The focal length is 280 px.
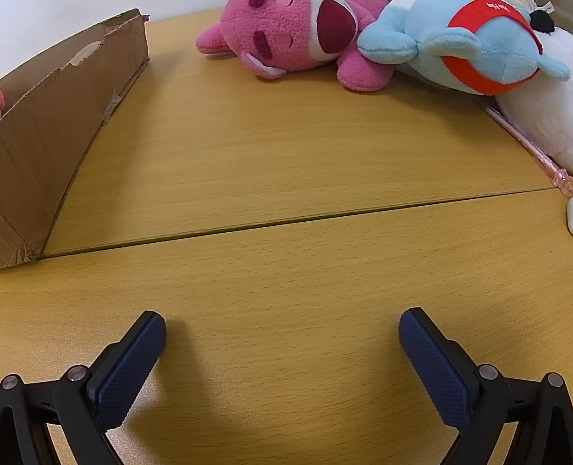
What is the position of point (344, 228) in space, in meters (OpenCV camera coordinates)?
(0.030, -0.002, 0.142)

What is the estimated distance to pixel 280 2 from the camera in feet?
0.598

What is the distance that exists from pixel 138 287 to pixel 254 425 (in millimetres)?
83

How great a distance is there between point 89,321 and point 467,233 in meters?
0.209

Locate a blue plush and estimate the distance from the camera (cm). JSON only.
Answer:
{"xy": [473, 41], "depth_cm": 11.6}

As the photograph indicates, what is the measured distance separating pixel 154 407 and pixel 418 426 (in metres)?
0.108

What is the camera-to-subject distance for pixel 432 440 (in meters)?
0.080

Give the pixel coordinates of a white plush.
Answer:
[565,114]

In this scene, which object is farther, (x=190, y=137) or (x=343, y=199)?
(x=190, y=137)

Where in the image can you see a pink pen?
(533, 150)

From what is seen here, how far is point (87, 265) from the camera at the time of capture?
0.127m

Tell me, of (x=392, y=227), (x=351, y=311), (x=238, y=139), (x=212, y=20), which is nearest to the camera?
(x=351, y=311)

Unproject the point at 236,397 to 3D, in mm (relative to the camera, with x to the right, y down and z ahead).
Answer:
(-19, 64, 95)

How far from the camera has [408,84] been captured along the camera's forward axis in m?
0.253

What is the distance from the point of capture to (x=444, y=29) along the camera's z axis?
0.415 ft

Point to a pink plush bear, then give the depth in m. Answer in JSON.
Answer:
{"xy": [299, 27], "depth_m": 0.194}

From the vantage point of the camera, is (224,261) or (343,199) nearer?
(224,261)

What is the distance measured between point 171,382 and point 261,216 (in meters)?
0.092

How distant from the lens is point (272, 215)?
0.147m

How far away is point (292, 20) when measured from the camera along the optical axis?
0.190 m

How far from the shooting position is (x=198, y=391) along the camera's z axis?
0.313 feet
